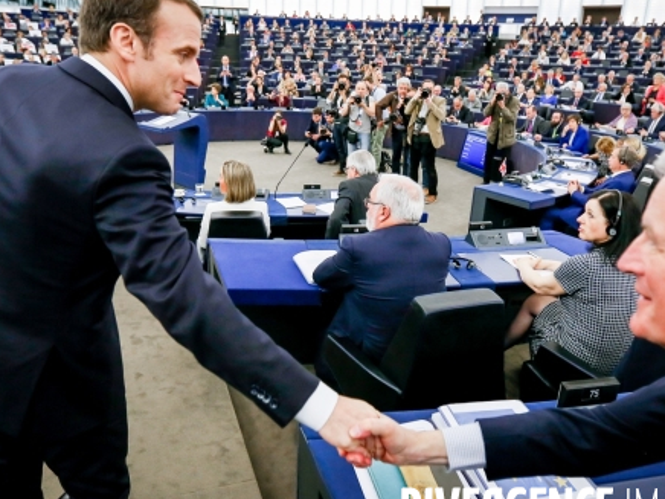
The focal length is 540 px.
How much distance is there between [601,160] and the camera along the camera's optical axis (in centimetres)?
552

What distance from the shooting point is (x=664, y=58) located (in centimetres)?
1191

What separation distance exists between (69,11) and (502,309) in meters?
19.7

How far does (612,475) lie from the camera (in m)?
1.24

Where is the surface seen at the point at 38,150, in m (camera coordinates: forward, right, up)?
(1.05, -0.57, 0.19)

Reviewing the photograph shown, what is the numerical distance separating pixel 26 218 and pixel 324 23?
20.1m

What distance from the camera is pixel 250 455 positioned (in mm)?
2418

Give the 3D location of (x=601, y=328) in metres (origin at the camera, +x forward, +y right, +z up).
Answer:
(2.30, 1.15, -0.34)

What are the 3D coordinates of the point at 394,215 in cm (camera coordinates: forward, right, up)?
(226, 26, 14)

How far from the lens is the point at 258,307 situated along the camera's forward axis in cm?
296

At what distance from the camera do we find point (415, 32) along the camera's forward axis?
60.3 ft

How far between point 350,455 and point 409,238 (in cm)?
123

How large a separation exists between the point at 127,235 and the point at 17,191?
27cm

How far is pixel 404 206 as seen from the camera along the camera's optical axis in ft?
7.34

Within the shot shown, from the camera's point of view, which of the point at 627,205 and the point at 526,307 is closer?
the point at 627,205

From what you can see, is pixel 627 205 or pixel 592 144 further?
pixel 592 144

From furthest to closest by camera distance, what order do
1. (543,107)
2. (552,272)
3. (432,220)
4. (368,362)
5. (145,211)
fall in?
(543,107), (432,220), (552,272), (368,362), (145,211)

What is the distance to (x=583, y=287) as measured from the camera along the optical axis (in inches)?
92.9

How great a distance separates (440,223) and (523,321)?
3.07 metres

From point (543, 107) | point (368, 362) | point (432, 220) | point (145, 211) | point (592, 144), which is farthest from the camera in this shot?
point (543, 107)

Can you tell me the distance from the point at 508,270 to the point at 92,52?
2345mm

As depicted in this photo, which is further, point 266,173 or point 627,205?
point 266,173

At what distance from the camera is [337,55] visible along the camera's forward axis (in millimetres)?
15070
